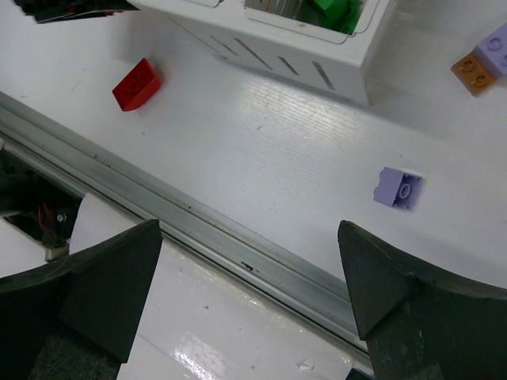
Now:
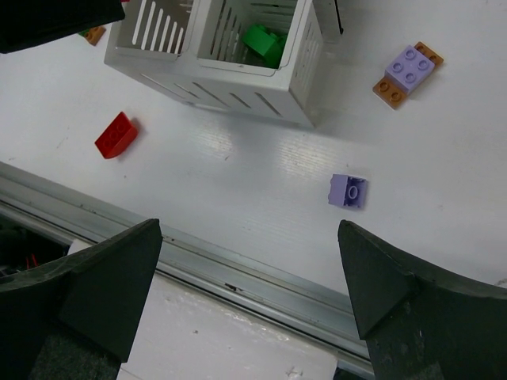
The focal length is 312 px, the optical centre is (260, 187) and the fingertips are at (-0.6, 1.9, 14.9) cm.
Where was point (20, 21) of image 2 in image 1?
out of view
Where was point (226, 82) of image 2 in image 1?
[278, 44]
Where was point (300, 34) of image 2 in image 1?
out of view
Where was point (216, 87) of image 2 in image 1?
[263, 47]
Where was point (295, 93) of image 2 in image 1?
[363, 68]
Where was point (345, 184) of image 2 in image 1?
[399, 181]
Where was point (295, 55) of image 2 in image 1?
[377, 20]
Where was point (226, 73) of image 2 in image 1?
[280, 32]
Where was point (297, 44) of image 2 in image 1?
[383, 3]
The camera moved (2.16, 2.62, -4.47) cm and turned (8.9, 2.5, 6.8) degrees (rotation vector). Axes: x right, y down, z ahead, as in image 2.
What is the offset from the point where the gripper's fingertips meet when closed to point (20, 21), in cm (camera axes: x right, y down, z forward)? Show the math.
Match in image 1: out of view, so can't triangulate
Depth ≈ 17.7 cm
Right of the camera ≈ -13.8 cm
Down from the camera ≈ -9.5 cm
From the fingertips = (right, down, depth) - fingertips = (-13.8, -9.5, 17.7) - (-0.6, 1.9, 14.9) = (-13.2, -11.4, 2.8) cm
Between the fingers? no
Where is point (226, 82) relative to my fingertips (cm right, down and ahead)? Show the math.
Match in image 1: (278, 44)
Lens distortion: small
Without the rotation = (278, 44) rotated by (-8.9, -2.5, -6.8) degrees = (250, 99)
Parallax in x = 250 - 226 = 24 px
Pixels from centre = 250 - 260 = -10 px
Depth = (focal length · move right - pixels from centre · move ahead) / parallax = (312 · 2.16 - (-10) · (-4.47)) / 24 = (673.92 - 44.7) / 24 = 629.22 / 24 = 26.2 cm
Right of the camera = (x - centre x) · depth / focal length = (226 - 260) · 26.2 / 312 = -2.9 cm
Down from the camera = (y - centre y) · depth / focal length = (82 - 187) · 26.2 / 312 = -8.8 cm
From the fingertips = (right, down, depth) - fingertips = (-2.9, -8.8, 26.2) - (-0.6, 1.9, 14.9) = (-2.3, -10.7, 11.3) cm
Between the fingers? no
